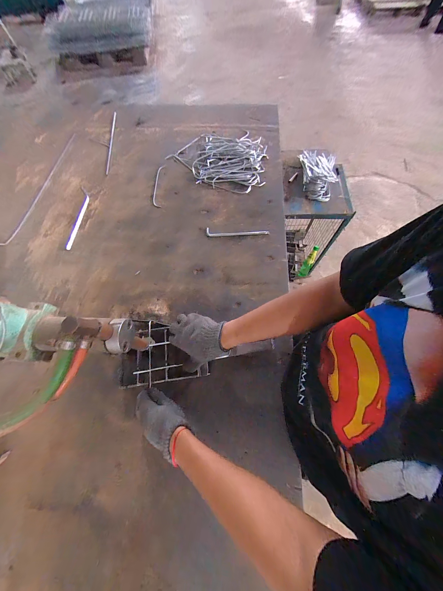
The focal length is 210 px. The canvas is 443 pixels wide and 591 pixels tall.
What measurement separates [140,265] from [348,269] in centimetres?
56.8

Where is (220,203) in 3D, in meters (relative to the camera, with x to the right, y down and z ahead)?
(-0.002, -0.333, 0.744)

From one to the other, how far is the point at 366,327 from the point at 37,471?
2.404 feet

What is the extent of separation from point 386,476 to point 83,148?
119.3 centimetres

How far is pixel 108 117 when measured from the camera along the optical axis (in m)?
0.969

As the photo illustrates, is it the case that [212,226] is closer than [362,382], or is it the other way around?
[362,382]

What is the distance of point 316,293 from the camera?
0.366 m

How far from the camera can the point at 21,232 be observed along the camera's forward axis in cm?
71.0

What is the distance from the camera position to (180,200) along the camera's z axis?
29.58 inches

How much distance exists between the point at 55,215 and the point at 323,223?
1363 mm

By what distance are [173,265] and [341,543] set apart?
2.075 ft

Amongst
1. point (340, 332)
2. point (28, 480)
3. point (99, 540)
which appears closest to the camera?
point (340, 332)

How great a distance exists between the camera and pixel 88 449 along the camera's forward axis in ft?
1.576

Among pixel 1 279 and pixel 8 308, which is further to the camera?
pixel 1 279

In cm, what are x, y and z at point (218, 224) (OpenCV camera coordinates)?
(-0.9, -24.6, 71.4)

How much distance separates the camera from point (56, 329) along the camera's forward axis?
37.0 centimetres

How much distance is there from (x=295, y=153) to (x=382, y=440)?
1.212m

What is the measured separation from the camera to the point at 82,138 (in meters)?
0.833

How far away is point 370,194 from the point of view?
224.3 centimetres

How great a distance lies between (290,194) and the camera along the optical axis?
0.946 metres

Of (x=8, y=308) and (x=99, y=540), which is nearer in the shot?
(x=8, y=308)

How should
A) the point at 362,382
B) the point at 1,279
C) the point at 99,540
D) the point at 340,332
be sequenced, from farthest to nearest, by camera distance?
the point at 1,279 > the point at 99,540 > the point at 340,332 > the point at 362,382

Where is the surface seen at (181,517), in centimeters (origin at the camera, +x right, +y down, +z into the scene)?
(-8.5, 47.4, 43.9)
